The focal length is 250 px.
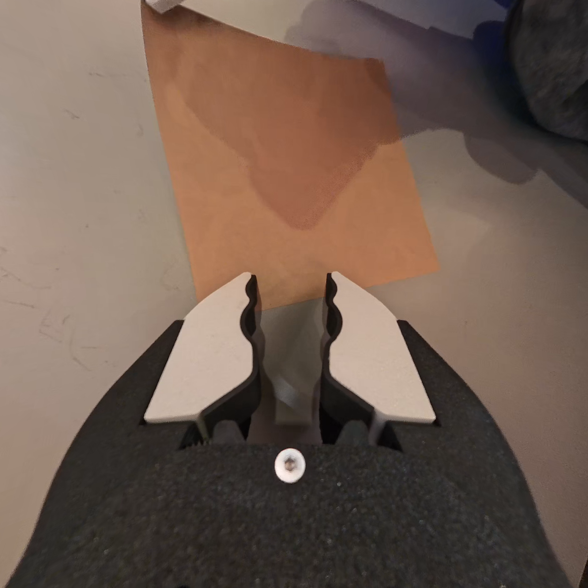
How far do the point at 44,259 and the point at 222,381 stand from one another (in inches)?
5.50

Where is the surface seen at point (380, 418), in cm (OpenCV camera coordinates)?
(2.1, 3.1, 6.2)

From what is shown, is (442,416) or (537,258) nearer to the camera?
(442,416)

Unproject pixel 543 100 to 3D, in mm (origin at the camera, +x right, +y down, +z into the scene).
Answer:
(169, -131, 167)

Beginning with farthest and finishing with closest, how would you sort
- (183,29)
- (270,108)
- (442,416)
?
(270,108)
(183,29)
(442,416)

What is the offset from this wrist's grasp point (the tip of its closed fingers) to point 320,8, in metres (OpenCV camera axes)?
(0.021, -0.198, 0.037)

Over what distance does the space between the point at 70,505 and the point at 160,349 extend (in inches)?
1.55

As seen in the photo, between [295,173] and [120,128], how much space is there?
0.109 metres

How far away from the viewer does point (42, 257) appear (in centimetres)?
13.4

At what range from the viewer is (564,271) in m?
0.174

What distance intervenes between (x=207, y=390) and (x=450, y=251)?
17.1cm

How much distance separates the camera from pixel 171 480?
4.7cm

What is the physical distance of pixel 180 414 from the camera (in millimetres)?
62

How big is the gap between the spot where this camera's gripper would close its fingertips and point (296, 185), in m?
0.062

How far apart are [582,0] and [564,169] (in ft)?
0.327

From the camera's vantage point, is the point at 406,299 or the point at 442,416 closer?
the point at 442,416

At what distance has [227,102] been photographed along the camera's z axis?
0.157m

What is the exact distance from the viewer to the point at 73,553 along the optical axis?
3.9cm

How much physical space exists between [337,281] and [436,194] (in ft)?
0.377

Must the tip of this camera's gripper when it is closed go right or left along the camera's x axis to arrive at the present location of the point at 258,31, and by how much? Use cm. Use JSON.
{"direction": "left", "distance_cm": 2.3}

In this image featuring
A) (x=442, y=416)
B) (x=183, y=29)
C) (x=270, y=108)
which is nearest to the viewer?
(x=442, y=416)

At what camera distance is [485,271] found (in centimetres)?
16.7

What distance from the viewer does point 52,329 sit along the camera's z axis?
5.13 inches

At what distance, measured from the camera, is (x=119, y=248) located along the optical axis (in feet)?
0.460

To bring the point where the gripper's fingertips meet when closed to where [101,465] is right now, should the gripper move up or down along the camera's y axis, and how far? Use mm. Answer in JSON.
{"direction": "down", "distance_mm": 46}

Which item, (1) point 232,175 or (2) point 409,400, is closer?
(2) point 409,400

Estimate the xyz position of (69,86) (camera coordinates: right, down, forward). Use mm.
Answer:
(-136, -126, 149)
